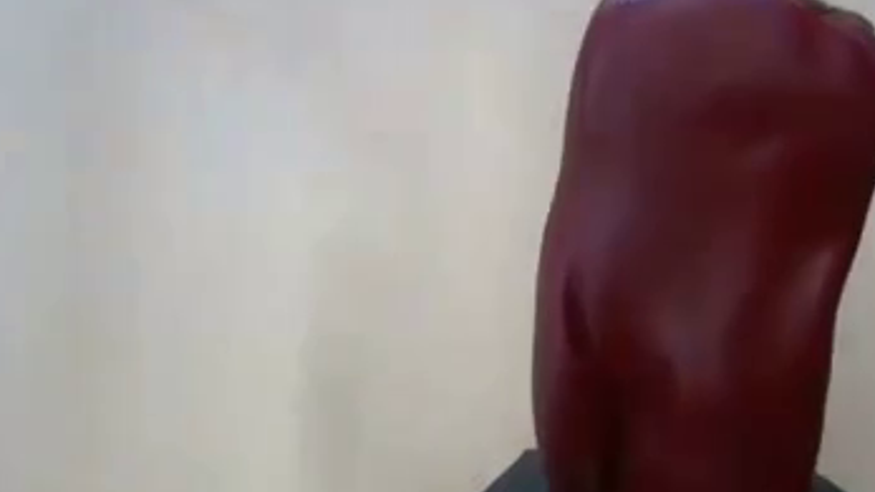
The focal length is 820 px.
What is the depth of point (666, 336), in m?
0.081
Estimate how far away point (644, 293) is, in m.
0.081
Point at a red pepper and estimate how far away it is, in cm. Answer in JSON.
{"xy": [737, 82], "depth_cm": 7.4}
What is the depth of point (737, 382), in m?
0.080
